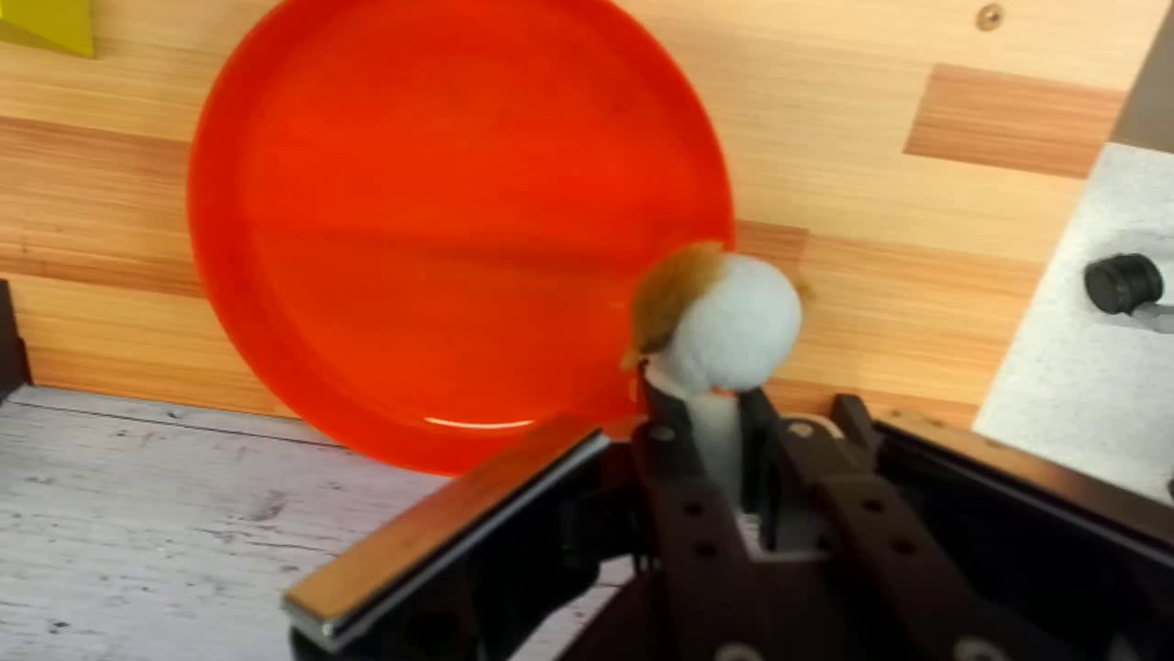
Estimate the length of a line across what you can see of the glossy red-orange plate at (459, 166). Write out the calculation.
Actual size: about 18.8 cm
Edges: (193, 236), (728, 236)
Apparent size = 728 - 193 = 535 px
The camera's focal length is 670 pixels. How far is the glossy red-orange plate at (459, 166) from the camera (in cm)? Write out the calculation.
Depth = focal length * actual size / apparent size = 670 * 18.8 / 535 = 23.5 cm
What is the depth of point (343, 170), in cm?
24.3
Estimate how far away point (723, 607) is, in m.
0.074
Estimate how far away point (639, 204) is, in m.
0.243
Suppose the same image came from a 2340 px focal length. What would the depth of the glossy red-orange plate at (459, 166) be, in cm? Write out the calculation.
Depth = focal length * actual size / apparent size = 2340 * 18.8 / 535 = 82.2 cm
